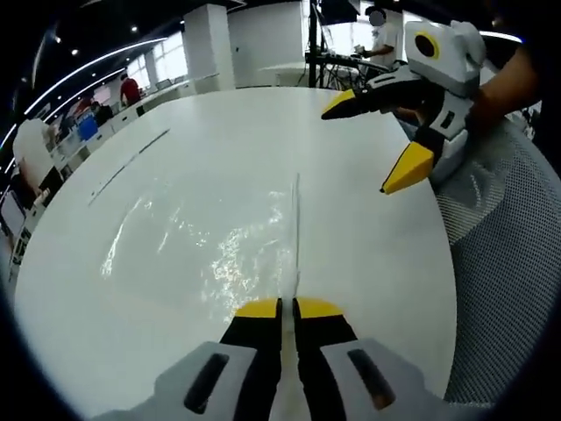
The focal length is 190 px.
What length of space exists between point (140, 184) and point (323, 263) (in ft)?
1.017

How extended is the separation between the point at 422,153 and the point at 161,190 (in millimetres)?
309

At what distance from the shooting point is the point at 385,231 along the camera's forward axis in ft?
0.536

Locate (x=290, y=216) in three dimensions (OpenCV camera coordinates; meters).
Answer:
(0.005, 0.004, 0.183)

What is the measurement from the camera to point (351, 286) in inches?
5.20

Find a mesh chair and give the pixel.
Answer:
(513,289)

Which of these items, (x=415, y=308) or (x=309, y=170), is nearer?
(x=415, y=308)

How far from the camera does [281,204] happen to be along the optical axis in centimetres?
19.5

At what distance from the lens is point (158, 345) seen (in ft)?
0.315

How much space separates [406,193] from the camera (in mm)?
198

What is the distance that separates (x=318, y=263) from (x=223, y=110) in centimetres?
50.5

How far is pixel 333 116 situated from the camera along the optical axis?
6.96 inches

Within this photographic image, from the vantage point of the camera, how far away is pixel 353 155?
255 mm

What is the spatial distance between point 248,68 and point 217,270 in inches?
190.68

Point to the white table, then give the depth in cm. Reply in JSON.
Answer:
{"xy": [229, 131], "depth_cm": 34.1}

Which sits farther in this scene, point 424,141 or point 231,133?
point 231,133

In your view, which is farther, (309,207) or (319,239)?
(309,207)

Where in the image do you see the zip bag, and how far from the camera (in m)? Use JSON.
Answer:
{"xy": [215, 241], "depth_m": 0.167}

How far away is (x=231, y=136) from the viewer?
0.320 meters

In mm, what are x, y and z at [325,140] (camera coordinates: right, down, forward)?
(66, -118, 288)
